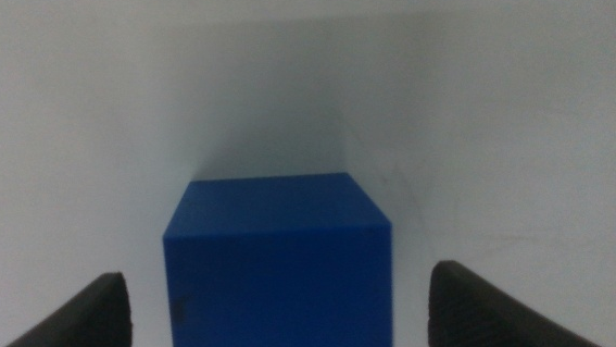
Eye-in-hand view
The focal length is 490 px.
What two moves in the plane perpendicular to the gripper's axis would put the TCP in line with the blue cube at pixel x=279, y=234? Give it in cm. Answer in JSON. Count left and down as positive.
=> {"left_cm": 0.1, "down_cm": -2.3}
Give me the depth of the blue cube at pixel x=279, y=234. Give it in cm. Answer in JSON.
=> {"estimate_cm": 10.5}
